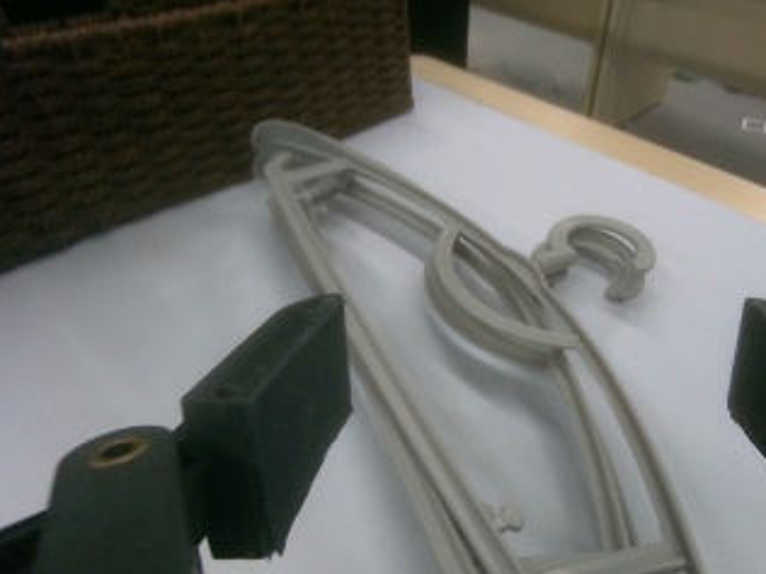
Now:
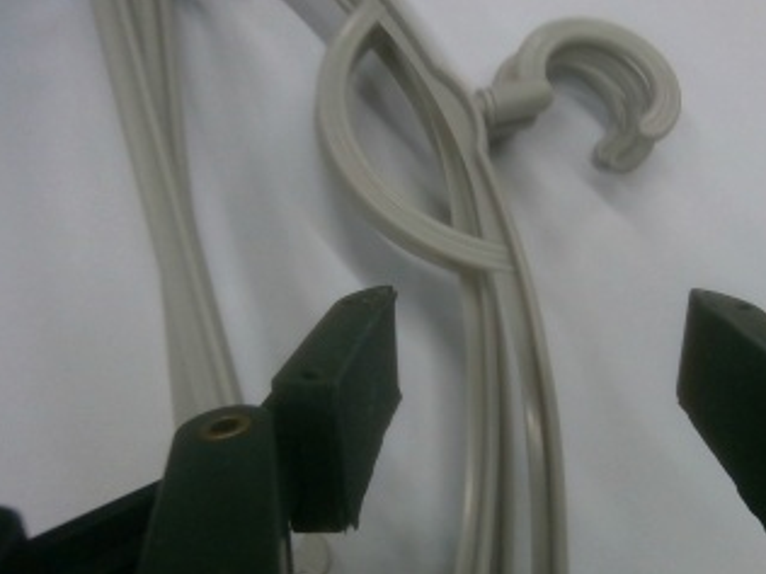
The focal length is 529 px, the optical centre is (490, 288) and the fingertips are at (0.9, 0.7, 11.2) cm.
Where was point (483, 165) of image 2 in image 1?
[547, 292]
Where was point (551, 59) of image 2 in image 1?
[568, 238]
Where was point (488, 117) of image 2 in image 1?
[542, 268]
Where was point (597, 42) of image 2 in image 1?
[594, 227]
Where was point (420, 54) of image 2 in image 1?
[490, 243]
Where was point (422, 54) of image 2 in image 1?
[491, 243]
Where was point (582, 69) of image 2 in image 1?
[587, 246]
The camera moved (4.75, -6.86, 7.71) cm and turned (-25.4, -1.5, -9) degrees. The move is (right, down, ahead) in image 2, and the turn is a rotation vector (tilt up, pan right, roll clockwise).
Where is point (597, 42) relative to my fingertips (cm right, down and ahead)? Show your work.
Match in image 1: (594, 227)
Lens distortion: small
With the camera's turn undone = (594, 227) rotated by (25.4, 1.5, 9) degrees = (657, -19)
Parallax in y = -19 - 42 = -61 px
Pixels from centre = -19 - 288 = -307 px
Depth = (focal length × move down - pixels from centre × move ahead) / parallax = (529 × (-6.86) - (-307) × 7.71) / (-61) = (-3628.94 - (-2366.97)) / (-61) = -1261.97 / (-61) = 20.7 cm
Right of the camera = (x - centre x) × depth / focal length = (597 - 490) × 20.7 / 529 = 4.2 cm
Down from the camera = (y - centre y) × depth / focal length = (42 - 288) × 20.7 / 529 = -9.6 cm
From the fingertips = (right, down, depth) - fingertips = (4.2, -9.6, 20.7) - (0.9, 0.7, 11.2) = (3.3, -10.3, 9.5) cm
Between the fingers? no
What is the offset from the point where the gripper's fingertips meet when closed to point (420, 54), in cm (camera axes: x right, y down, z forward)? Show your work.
Match in image 1: (490, 243)
Lens distortion: small
With the camera's turn undone = (490, 243) rotated by (25.4, 1.5, 9) degrees = (534, -18)
Parallax in x = 534 - 420 = 114 px
Pixels from centre = 534 - 490 = 44 px
Depth = (focal length × move right - pixels from centre × move ahead) / parallax = (529 × 4.75 - 44 × 7.71) / 114 = (2512.75 - 339.24) / 114 = 2173.51 / 114 = 19.1 cm
Right of the camera = (x - centre x) × depth / focal length = (420 - 490) × 19.1 / 529 = -2.5 cm
Down from the camera = (y - centre y) × depth / focal length = (54 - 288) × 19.1 / 529 = -8.4 cm
From the fingertips = (right, down, depth) - fingertips = (-2.5, -8.4, 19.1) - (0.9, 0.7, 11.2) = (-3.4, -9.1, 7.9) cm
Between the fingers? no
